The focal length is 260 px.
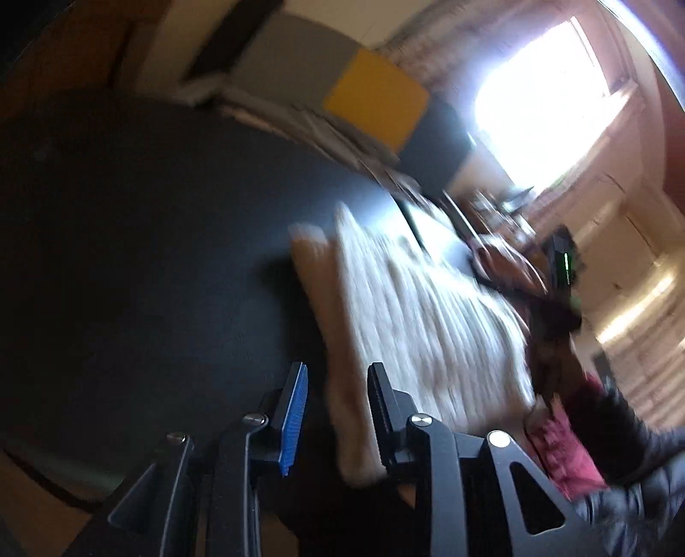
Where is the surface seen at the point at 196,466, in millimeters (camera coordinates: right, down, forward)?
(-43, 52, 60)

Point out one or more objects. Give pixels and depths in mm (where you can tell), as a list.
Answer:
- bright window [543, 108]
- cream ribbed knit garment [419, 317]
- dark red cloth [565, 445]
- dark table [149, 239]: 178 mm

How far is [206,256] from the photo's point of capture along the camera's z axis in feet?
0.667

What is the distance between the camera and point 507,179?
1.409 metres

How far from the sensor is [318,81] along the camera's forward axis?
2.444 ft

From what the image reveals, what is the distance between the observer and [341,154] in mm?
753

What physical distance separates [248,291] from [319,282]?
0.195 feet

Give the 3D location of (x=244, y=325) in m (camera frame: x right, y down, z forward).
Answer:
(-0.071, 0.021, 0.190)

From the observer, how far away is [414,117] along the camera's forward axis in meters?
0.892

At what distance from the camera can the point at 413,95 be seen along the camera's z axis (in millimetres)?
833

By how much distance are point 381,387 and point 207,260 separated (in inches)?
6.98

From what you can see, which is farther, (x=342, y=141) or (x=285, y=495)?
(x=342, y=141)

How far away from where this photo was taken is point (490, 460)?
0.056 meters

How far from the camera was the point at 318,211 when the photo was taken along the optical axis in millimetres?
339

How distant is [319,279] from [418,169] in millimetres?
1061

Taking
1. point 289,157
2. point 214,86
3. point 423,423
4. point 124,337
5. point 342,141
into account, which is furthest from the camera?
point 342,141

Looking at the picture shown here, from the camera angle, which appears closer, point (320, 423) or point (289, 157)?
point (320, 423)

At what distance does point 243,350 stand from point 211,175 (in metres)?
0.219
